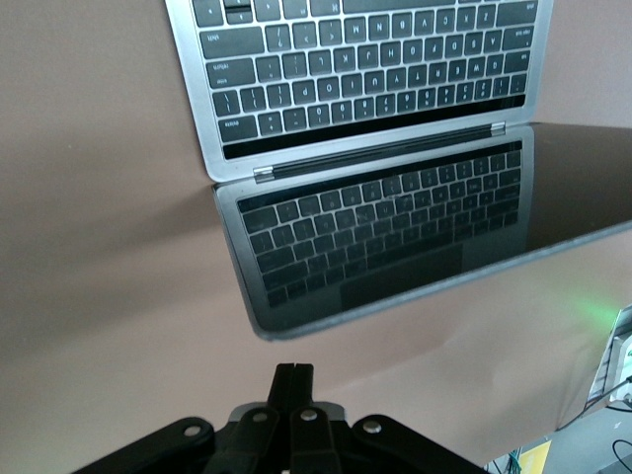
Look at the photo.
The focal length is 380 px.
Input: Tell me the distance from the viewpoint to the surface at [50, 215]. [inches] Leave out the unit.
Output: 10.4
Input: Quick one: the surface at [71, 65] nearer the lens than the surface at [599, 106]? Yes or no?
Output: Yes
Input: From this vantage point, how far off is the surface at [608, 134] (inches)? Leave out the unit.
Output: 11.0
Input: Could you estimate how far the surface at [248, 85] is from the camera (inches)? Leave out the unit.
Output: 10.5
